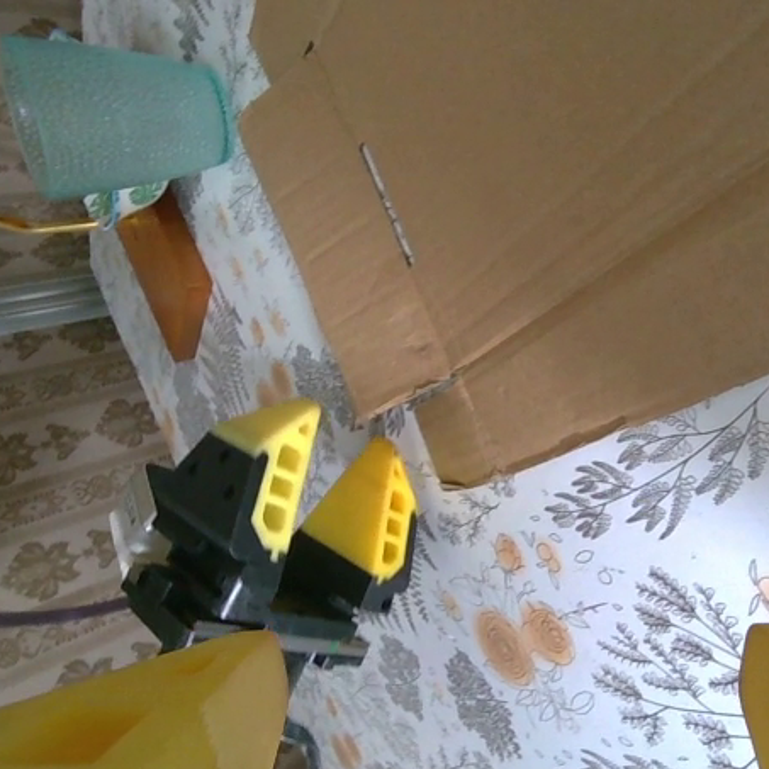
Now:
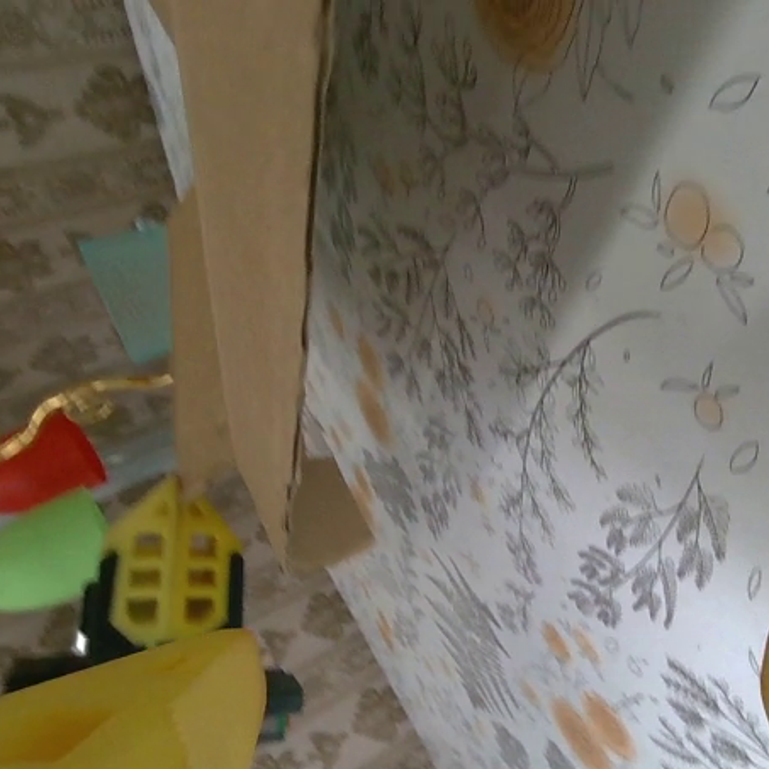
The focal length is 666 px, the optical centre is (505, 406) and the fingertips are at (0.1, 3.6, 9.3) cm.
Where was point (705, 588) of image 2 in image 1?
[724, 503]
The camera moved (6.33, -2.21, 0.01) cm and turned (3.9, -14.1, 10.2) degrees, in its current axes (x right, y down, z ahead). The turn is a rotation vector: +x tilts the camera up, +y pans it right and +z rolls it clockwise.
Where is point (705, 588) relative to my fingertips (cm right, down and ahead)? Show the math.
Match in image 1: (724, 503)
Lens distortion: small
With the camera's turn undone = (724, 503) rotated by (-3.9, 14.1, -10.2) degrees = (950, 503)
Disparity in x = 950 - 705 = 245 px
Pixels from centre = 950 - 505 = 445 px
Depth = (focal length × move right - pixels from centre × move ahead) / disparity = (666 × 6.33 - 445 × 0.01) / 245 = (4215.78 - 4.45) / 245 = 4211.33 / 245 = 17.2 cm
Right of the camera = (x - centre x) × depth / focal length = (705 - 505) × 17.2 / 666 = 5.2 cm
Down from the camera = (y - centre y) × depth / focal length = (588 - 406) × 17.2 / 666 = 4.7 cm
From the fingertips = (right, down, depth) - fingertips = (5.2, 4.7, 17.2) - (0.1, 3.6, 9.3) = (5.1, 1.1, 7.9) cm
Between the fingers? no
